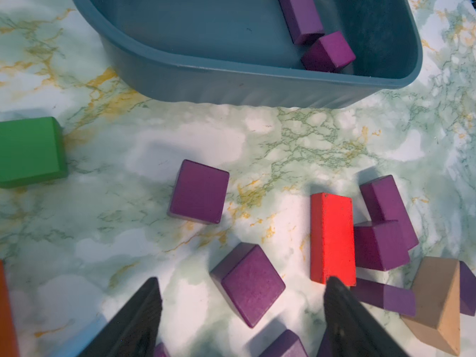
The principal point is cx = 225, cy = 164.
Suppose the fingertips of the gripper sit at the origin. Along the camera axes, x right, y down, z forward, where is the red bar, in cm? -> (7.0, 0.8, 8.3)
Tell me the coordinates of the tan wedge in the camera's frame of reference, where the axes are x right, y down, z forward, in cm. -> (15.2, 11.1, 18.0)
